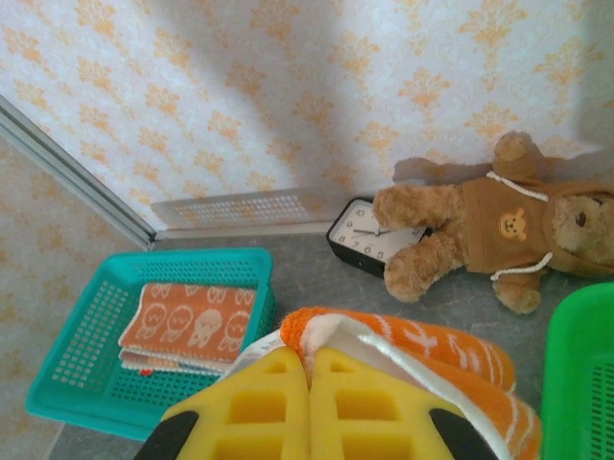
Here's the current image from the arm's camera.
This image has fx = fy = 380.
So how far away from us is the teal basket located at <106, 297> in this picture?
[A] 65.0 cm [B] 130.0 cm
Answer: A
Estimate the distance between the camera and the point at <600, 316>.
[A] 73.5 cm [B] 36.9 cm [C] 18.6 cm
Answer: B
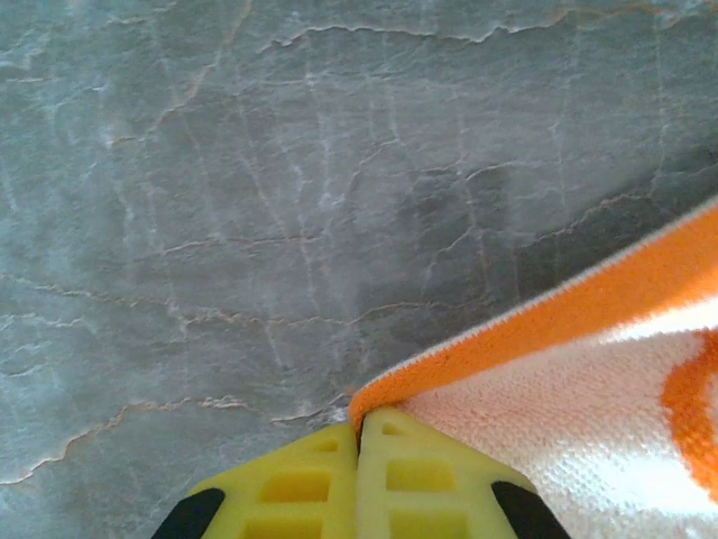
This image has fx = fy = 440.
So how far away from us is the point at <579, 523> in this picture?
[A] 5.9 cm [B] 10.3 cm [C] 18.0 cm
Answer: B
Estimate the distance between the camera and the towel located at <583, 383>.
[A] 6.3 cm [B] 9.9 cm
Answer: B
